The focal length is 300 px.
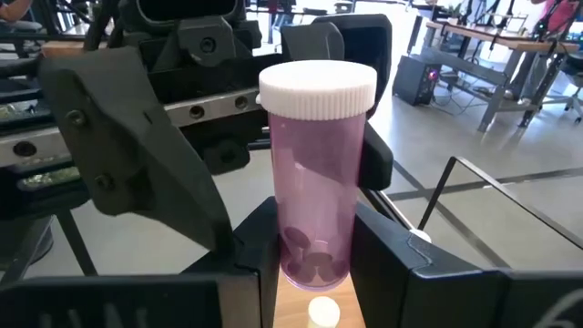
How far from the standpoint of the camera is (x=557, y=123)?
338.0cm

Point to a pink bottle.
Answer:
(317, 178)

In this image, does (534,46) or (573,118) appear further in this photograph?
(573,118)

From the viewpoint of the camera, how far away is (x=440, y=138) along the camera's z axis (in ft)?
9.437

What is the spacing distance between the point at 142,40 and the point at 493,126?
3.854 meters

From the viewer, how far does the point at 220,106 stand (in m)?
0.131

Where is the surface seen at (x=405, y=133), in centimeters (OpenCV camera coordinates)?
(115.2, -28.5, 290.4)

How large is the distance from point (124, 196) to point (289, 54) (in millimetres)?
78

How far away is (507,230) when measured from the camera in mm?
1776

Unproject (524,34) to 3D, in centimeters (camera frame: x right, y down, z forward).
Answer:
(243.8, -132.2, 303.5)

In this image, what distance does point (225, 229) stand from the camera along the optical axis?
6.4cm

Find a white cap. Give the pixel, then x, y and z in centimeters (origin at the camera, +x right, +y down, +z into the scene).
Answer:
(321, 312), at (2.8, 12.6, 24.8)

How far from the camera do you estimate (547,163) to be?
258.0 centimetres

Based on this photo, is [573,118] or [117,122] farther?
[573,118]

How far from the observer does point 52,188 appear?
0.395 feet

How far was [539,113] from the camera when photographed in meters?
3.609

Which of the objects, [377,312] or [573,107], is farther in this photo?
[573,107]

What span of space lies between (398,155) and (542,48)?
1.849 metres

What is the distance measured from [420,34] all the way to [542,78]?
1.498 meters
